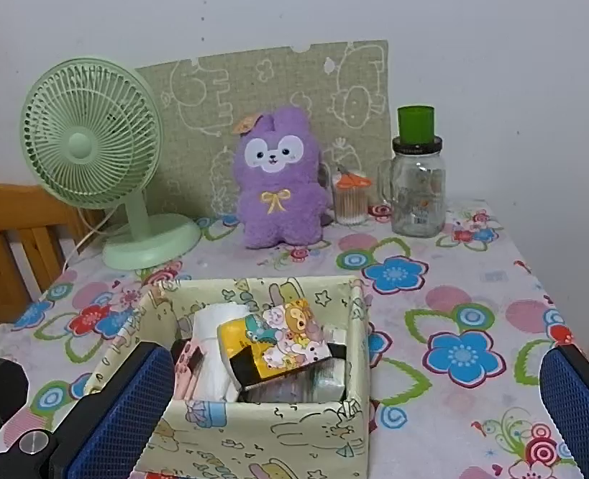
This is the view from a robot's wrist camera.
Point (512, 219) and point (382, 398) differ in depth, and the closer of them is point (382, 398).
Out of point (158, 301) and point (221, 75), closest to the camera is point (158, 301).
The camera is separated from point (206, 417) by 26.3 centimetres.
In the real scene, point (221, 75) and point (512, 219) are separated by 58.5 centimetres, point to point.
